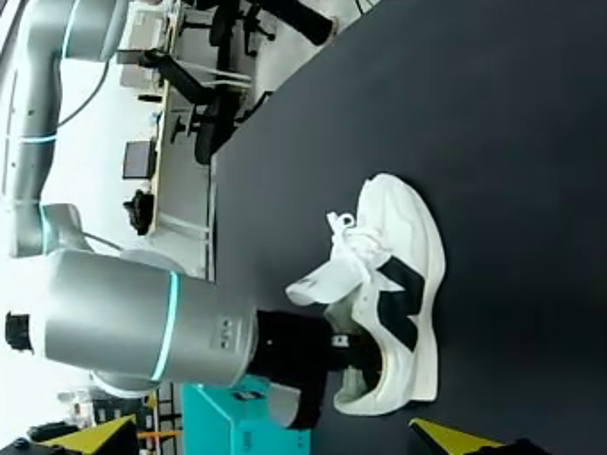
Between the point at 559,84 and the point at 65,298, the more distant from the lens is the point at 559,84.
The camera sees the point at 88,318 at a depth of 241 mm.
The point at 88,318 lies at a distance from the point at 559,84 of about 474 mm.
In camera coordinates, the point at 224,18 has a depth of 2761 mm.
